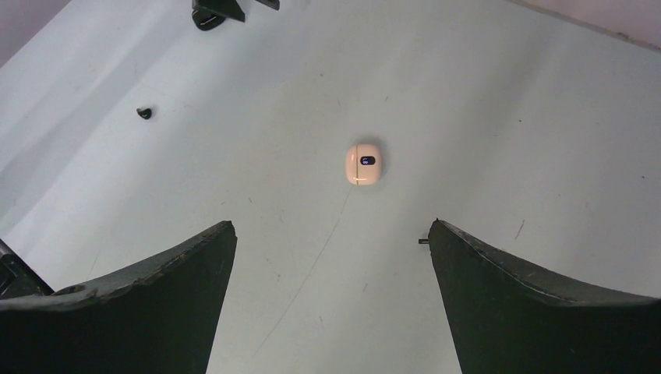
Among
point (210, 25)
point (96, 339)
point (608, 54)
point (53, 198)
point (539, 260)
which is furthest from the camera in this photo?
point (210, 25)

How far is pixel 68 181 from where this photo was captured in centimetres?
49.5

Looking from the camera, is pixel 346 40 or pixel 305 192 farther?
pixel 346 40

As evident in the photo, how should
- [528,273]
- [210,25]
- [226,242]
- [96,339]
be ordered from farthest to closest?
[210,25] → [226,242] → [528,273] → [96,339]

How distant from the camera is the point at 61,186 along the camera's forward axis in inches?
19.40

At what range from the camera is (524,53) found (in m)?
0.47

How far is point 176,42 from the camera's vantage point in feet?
1.83

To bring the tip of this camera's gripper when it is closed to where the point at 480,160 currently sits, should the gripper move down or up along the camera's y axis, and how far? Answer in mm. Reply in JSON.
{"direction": "up", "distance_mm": 52}

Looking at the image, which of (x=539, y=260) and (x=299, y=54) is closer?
(x=539, y=260)

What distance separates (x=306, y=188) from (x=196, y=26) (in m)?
0.36

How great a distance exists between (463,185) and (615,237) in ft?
0.57

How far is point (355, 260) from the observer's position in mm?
404

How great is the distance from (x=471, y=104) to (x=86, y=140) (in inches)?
22.63

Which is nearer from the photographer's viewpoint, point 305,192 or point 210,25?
point 305,192

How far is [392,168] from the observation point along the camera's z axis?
1.432ft

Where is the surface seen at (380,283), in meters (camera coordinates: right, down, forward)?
(0.056, 0.111, 0.392)

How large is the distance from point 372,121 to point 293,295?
25.0 centimetres

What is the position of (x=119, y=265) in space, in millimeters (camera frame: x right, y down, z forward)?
(-284, 102, 441)

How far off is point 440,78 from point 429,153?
12.0 centimetres

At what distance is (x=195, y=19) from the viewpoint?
1.804 feet

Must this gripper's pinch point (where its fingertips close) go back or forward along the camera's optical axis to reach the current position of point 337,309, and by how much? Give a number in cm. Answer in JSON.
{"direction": "forward", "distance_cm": 23.9}

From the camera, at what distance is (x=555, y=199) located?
39.8 cm

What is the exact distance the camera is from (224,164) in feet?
1.54

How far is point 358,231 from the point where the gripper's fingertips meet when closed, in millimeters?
270

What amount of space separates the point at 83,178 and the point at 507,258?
579mm

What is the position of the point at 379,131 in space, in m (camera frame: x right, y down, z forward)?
(0.063, -0.078, 0.457)

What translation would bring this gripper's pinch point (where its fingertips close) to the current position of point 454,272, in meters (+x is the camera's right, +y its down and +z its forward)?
(0.044, 0.013, -0.029)
